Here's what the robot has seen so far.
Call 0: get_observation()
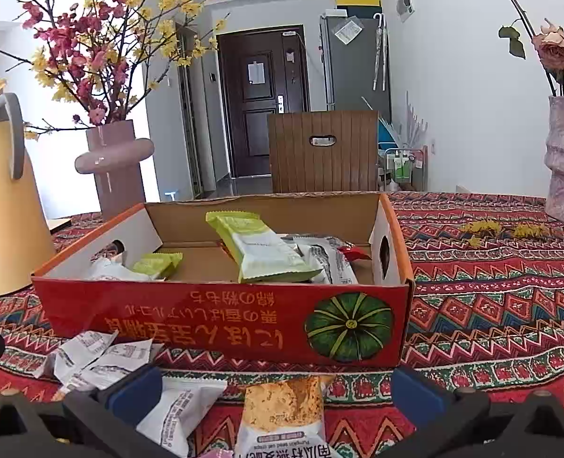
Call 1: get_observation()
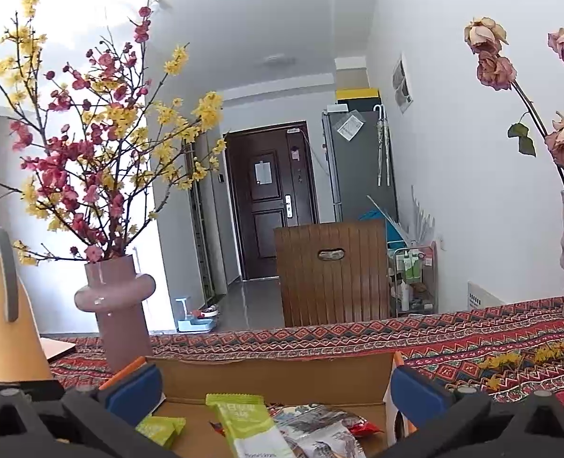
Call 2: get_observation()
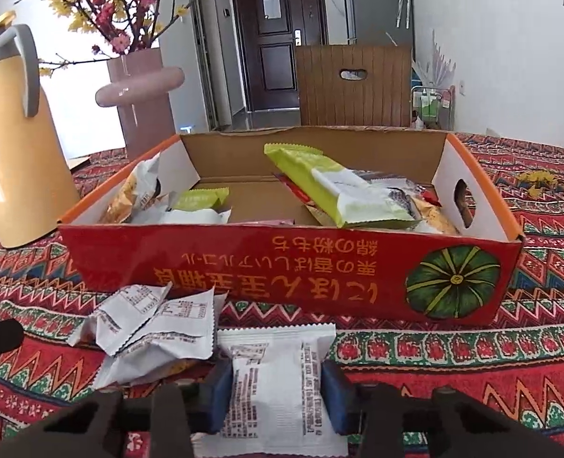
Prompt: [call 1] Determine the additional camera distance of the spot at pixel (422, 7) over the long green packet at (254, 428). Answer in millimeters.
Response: 1169 mm

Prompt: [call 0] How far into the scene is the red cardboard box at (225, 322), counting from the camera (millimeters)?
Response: 236 mm

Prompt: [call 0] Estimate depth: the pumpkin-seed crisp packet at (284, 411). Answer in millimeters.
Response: 169 mm

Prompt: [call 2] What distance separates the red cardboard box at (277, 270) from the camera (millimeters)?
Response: 211 mm

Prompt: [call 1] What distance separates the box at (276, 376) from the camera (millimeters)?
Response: 380 mm

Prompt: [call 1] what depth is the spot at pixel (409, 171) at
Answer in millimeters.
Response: 2404 mm

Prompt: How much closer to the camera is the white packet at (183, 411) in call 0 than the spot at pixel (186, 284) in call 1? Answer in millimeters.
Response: 2995 mm

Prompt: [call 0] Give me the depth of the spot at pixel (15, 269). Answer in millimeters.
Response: 393 mm

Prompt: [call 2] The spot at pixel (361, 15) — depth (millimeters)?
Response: 2498 mm

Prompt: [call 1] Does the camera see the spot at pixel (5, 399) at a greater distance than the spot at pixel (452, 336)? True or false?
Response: False

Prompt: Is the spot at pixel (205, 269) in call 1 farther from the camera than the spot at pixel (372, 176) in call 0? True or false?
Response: True

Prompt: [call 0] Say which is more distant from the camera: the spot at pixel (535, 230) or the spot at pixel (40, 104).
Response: The spot at pixel (40, 104)

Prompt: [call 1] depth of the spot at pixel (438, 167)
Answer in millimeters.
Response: 1739 mm

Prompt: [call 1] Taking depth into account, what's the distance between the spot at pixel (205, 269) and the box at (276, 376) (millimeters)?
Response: 3412 mm

